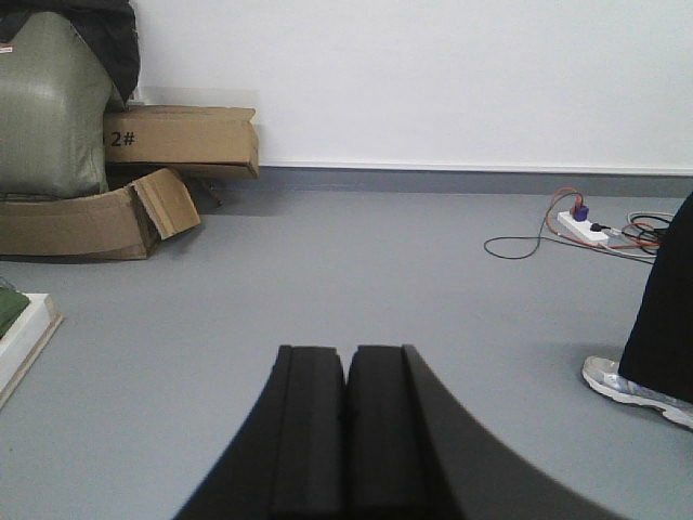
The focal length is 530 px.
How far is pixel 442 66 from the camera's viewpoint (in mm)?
2029

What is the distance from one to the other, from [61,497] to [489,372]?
1010 millimetres

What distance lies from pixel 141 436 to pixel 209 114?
1201 millimetres

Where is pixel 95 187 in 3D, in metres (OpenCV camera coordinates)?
(-0.776, -0.168, 1.675)

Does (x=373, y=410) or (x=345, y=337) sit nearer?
(x=373, y=410)

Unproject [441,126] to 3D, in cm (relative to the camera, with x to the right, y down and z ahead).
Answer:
(38.1, -46.6, 215.8)

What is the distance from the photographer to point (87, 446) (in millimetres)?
1182

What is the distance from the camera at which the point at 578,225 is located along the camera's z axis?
202.7cm

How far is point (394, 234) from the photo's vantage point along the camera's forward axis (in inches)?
78.96

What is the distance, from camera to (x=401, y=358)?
0.124m

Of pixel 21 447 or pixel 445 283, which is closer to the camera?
pixel 21 447

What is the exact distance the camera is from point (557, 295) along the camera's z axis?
1.693m

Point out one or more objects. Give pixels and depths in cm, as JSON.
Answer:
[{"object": "grey floor", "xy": [326, 282], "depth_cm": 173.2}]

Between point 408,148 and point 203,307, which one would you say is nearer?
point 203,307

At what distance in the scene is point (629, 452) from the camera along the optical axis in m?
1.199

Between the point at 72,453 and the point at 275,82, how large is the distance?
144.4cm

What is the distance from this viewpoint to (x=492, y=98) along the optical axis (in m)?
2.091

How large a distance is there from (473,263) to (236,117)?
993mm
